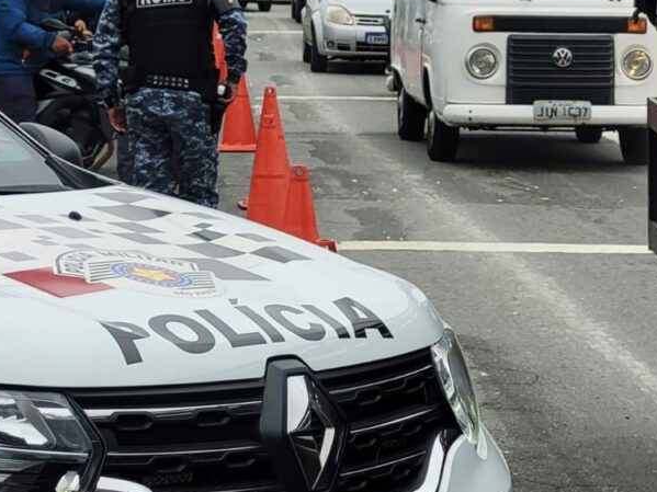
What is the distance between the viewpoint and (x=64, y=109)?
13052mm

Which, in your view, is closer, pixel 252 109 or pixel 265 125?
pixel 265 125

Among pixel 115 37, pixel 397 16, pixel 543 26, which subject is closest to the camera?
pixel 115 37

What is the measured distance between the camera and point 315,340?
3.55 m

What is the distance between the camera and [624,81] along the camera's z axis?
15.3 meters

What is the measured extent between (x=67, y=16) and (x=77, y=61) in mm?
1644

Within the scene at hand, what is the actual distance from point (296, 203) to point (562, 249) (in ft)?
6.96

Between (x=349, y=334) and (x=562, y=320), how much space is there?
217 inches

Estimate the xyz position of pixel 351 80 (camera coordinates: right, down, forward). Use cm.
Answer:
(30, -214, 2488)

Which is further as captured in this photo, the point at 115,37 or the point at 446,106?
the point at 446,106

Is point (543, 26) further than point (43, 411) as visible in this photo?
Yes

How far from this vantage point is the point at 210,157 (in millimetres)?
9792

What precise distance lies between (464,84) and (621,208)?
2.46 metres

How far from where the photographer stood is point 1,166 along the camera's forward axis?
4.65 m

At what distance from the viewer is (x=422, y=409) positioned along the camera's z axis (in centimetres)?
374

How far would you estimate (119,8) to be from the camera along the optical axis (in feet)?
31.7

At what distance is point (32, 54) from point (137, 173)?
7.41 feet

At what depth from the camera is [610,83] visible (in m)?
15.3

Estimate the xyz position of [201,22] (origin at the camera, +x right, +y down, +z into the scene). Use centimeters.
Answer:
(-63, -112, 960)

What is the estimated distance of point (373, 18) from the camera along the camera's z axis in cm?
2503

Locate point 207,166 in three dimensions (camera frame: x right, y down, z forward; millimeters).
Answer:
(-613, -407, 9809)

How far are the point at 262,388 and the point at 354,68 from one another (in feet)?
78.3

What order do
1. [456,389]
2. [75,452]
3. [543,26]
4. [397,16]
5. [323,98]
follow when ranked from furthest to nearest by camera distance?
[323,98]
[397,16]
[543,26]
[456,389]
[75,452]
